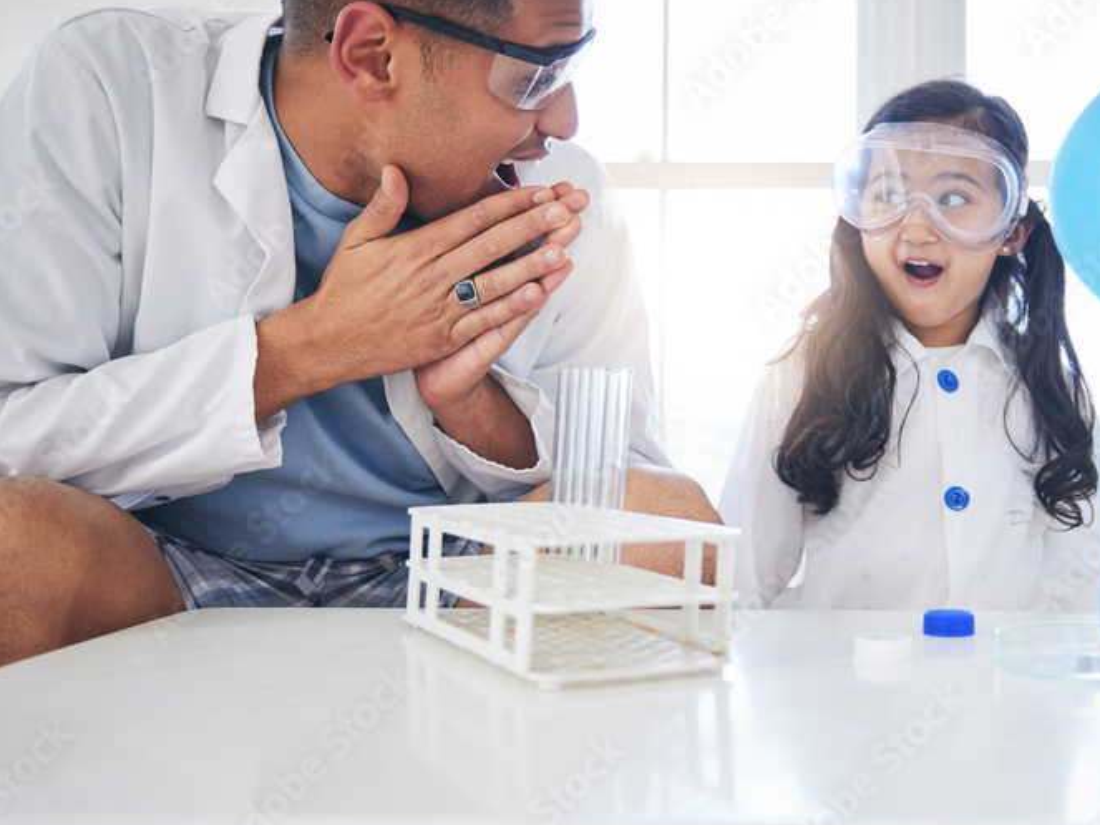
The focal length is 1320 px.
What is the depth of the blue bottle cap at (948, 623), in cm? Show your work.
Opposite edges: (922, 623), (974, 623)
Real size ≈ 3.8 cm
Size in pixels = 974 - 922 = 52 px
Depth = focal length · real size / size in pixels = 1320 · 3.8 / 52 = 96.5 cm
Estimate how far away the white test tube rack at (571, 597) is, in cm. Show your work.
Opposite edges: (408, 589), (733, 603)
Real size ≈ 21.1 cm
Size in pixels = √((733 - 408)² + (603 - 589)²) = 325 px
Depth = focal length · real size / size in pixels = 1320 · 21.1 / 325 = 85.7 cm
